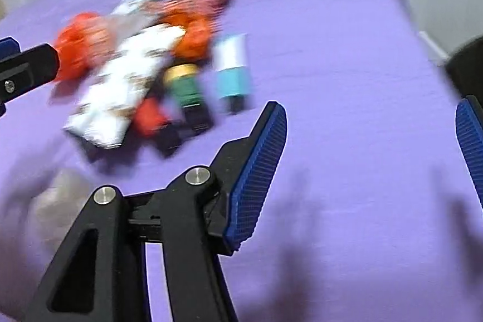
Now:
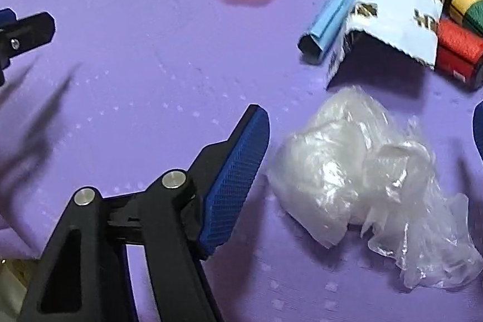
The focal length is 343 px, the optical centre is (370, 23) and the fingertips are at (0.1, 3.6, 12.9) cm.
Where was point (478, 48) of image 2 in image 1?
[156, 125]
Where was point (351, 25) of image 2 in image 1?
[67, 126]
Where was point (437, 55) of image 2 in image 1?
[128, 136]
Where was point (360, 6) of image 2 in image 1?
[79, 107]
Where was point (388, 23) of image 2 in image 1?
[91, 118]
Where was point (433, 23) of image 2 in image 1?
[127, 109]
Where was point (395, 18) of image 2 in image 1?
[97, 113]
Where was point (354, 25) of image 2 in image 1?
[67, 126]
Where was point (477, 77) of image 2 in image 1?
[165, 146]
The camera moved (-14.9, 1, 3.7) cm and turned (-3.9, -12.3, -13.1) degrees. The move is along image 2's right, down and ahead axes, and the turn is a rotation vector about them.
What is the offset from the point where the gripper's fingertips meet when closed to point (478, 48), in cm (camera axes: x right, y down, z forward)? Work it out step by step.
In image 1: (156, 125)
Lens distortion: too large to triangulate
Depth ≈ 15.6 cm
Right of the camera ≈ 5.1 cm
Down from the camera ≈ 1.2 cm
Offset = (right, down, depth) − fingertips = (5.1, 1.2, 15.6) − (0.1, 3.6, 12.9) = (5.0, -2.4, 2.7) cm
Between the fingers? no
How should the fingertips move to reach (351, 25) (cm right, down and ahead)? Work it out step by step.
In image 1: (67, 126)
Lens distortion: too large to triangulate
Depth ≈ 14.4 cm
Right of the camera = (x − centre x) × depth / focal length = (351 − 370) × 14.4 / 343 = -0.8 cm
Down from the camera = (y − centre y) × depth / focal length = (25 − 23) × 14.4 / 343 = 0.1 cm
Offset = (right, down, depth) − fingertips = (-0.8, 0.1, 14.4) − (0.1, 3.6, 12.9) = (-0.9, -3.5, 1.5) cm
Between the fingers? no
